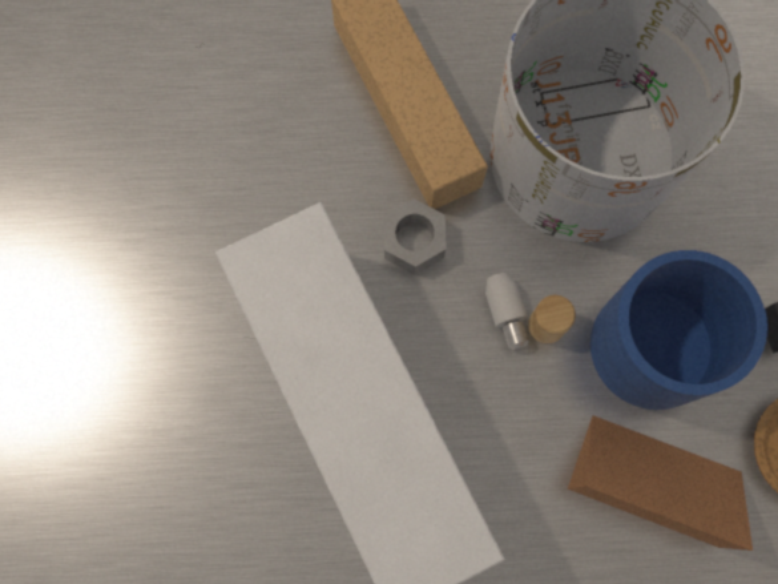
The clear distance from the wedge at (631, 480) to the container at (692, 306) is 12 millimeters.
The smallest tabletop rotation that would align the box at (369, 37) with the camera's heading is 25 deg.
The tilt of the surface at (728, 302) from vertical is 0 deg.
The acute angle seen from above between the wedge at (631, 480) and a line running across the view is 21 deg.
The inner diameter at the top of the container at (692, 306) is 59 millimeters.
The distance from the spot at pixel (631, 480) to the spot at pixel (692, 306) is 105 millimeters.
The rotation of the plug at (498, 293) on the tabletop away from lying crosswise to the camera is 74 deg.
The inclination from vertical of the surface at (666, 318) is 90 deg.
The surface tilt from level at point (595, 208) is 88 deg.
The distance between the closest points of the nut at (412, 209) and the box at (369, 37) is 4 millimeters.
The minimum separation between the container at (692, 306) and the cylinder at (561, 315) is 13 millimeters.
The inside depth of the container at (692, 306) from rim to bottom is 60 millimeters.
